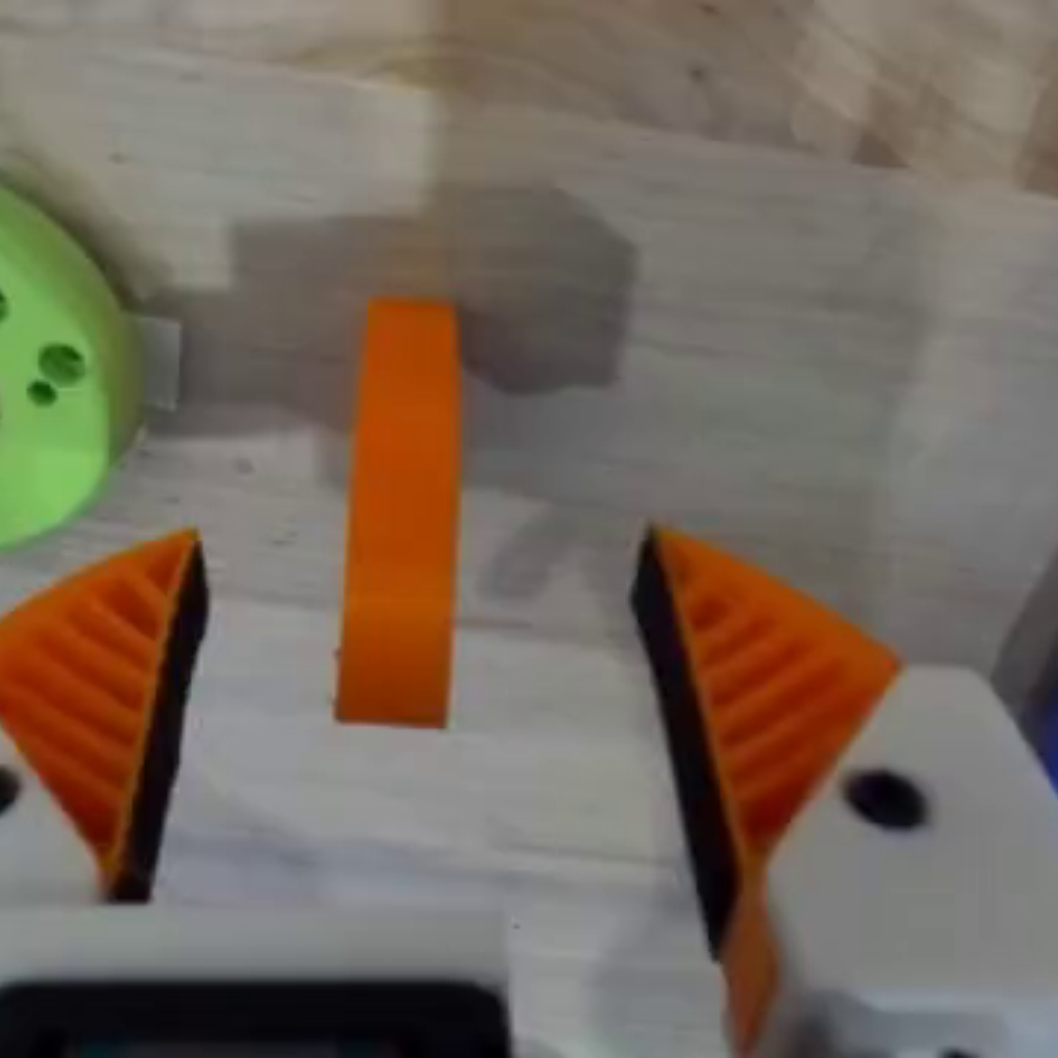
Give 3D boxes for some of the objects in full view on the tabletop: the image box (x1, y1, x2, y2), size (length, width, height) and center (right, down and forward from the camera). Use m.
orange rectangular block: [335, 300, 461, 729], [0.040, 0.020, 0.087], [-0.024, -0.010, 0.207] m

